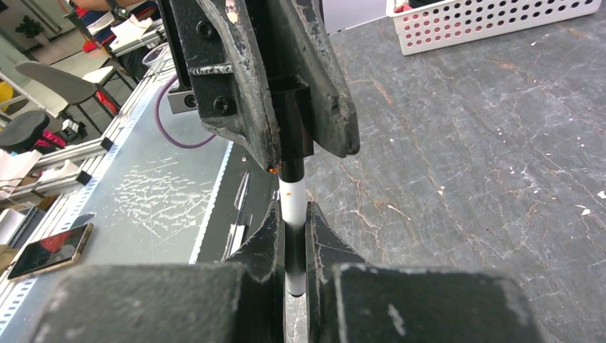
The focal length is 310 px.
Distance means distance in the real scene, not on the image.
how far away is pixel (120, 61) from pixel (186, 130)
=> It comes to 97 centimeters.
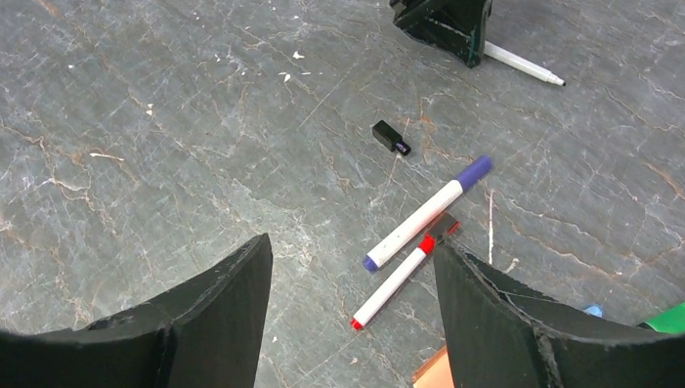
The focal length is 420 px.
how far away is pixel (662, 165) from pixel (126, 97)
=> It comes to 45 centimeters.
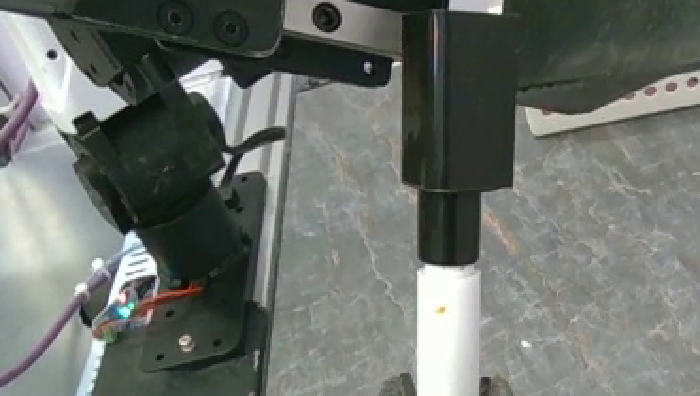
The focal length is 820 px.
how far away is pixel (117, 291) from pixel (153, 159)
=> It comes to 16 centimeters.
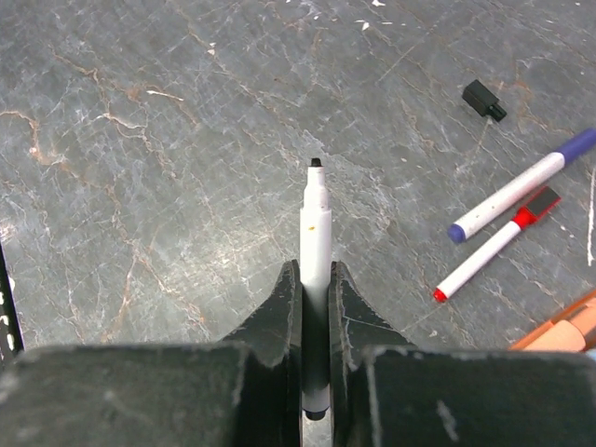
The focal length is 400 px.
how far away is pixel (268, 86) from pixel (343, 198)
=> It comes to 11 centimeters.
